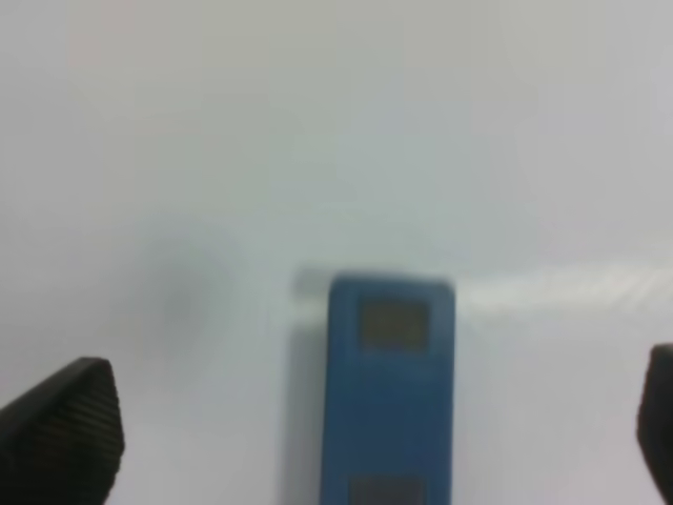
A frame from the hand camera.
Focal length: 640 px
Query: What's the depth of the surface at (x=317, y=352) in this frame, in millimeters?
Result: 319 mm.
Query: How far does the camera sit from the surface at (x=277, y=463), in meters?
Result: 0.304 m.
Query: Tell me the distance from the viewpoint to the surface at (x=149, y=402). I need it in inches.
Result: 12.1 in.
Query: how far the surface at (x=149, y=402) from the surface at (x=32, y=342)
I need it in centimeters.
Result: 6.4 cm.
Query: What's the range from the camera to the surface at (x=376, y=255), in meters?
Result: 0.334 m.
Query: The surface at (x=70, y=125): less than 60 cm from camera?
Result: Yep.
